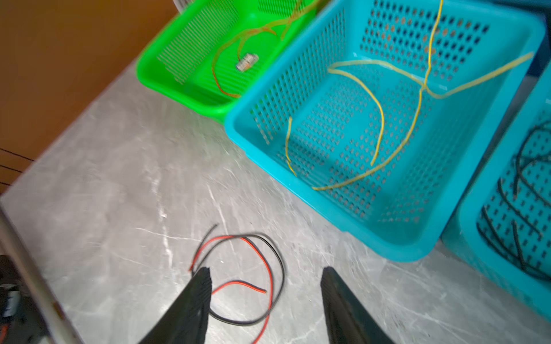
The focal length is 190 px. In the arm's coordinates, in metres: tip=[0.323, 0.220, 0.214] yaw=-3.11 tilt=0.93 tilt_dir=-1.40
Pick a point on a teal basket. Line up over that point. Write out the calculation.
Teal basket: pixel (393, 209)
Going straight down, the gripper lands at: (296, 272)
Offset right in the image: about 0.132 m
Offset up in the image: about 0.070 m
Image right, in the arm's axes = (cos(yaw), sin(yaw)) = (cos(-3.11), sin(-3.11)) = (-1.000, -0.032)
Image up, in the arm's axes = (-sin(yaw), cos(yaw)) = (0.032, -1.000)
Move = offset right * image right + offset up * image up = 0.132 * (-1.000, -0.032) + 0.070 * (0.032, -1.000) = (-0.130, -0.074) m
Goal = tip + move = (0.323, 0.220) + (-0.130, -0.074) = (0.193, 0.146) m
Length of the move = sqrt((-0.130)^2 + (-0.074)^2) = 0.150 m
Lined up to begin with (within 0.02 m)? 0.150 >= 0.02, so no
